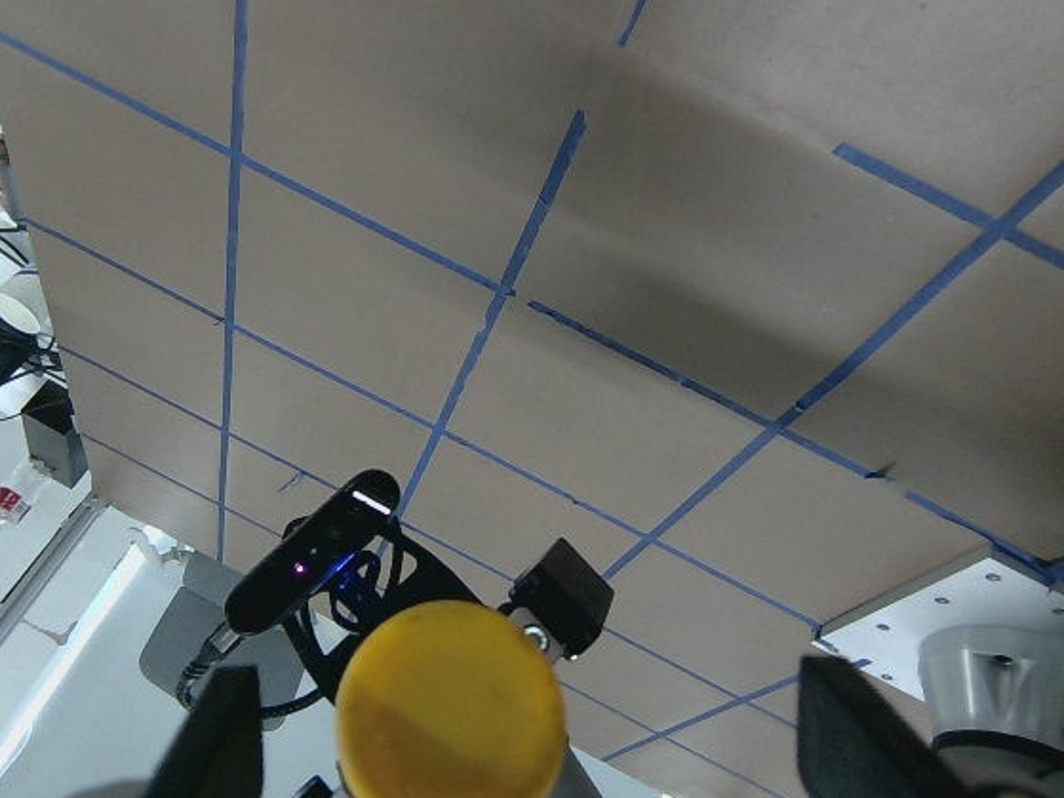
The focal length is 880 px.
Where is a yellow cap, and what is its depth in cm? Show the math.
Pixel: (448, 699)
Endpoints: (337, 710), (562, 710)
Apparent size = 562 − 337 = 225 px
Actual size ≈ 3.8 cm
Distance from the camera = focal length × actual size ÷ apparent size = 880 × 3.8 ÷ 225 = 14.9 cm
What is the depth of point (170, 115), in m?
0.696
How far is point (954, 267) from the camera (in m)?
0.524
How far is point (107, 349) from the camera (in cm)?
105.4
